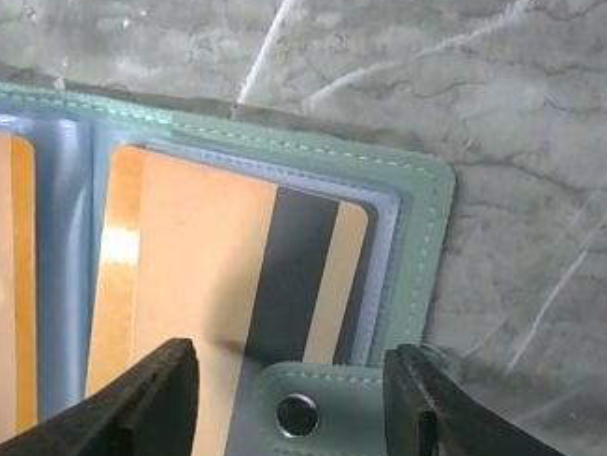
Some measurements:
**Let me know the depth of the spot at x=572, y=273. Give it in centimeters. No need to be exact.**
15 cm

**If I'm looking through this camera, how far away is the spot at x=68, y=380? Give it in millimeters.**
172 mm

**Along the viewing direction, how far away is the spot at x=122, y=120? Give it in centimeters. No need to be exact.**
16 cm

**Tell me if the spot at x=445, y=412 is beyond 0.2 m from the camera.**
no

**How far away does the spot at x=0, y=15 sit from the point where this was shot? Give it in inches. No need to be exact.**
6 in

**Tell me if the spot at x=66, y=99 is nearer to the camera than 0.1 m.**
no

